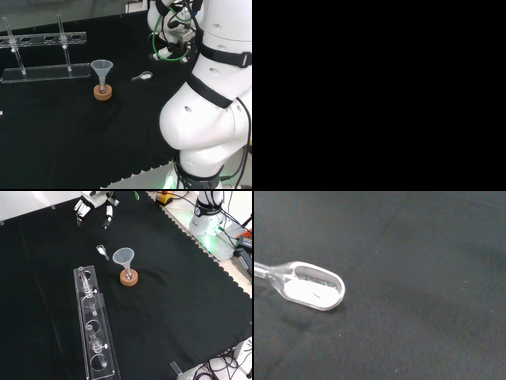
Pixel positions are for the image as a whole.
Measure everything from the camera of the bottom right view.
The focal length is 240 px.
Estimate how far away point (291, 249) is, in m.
0.275
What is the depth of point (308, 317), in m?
0.210
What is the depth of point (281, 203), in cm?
35.1
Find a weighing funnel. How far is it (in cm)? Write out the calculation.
Pixel: (313, 289)
Edges: (291, 301), (304, 262)
Size in the image = sqrt((304 - 291)**2 + (301 - 262)**2) = 41 px
Physical size ~ 3.8 cm
Depth = focal length * physical size / size in the image = 240 * 3.8 / 41 = 22.2 cm
